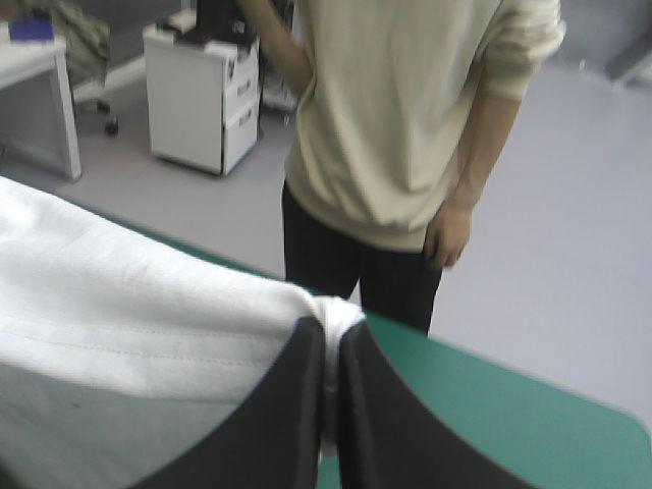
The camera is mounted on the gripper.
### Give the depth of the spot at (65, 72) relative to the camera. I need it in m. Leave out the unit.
2.25

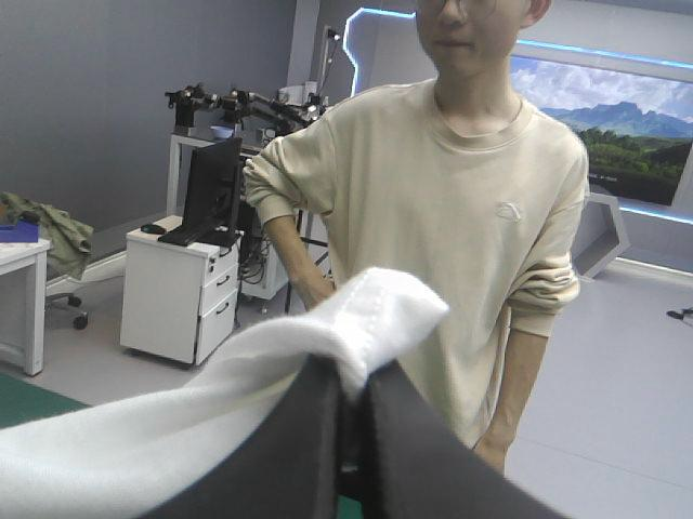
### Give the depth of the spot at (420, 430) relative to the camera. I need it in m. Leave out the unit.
0.08

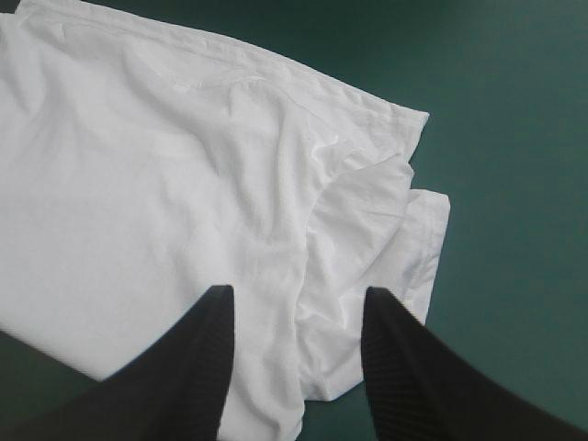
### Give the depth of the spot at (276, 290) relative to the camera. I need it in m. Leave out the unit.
0.34

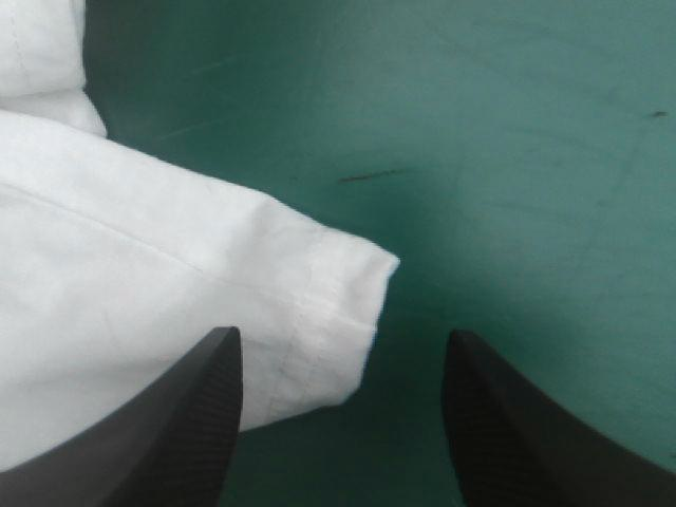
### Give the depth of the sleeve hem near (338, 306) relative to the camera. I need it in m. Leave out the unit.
0.14

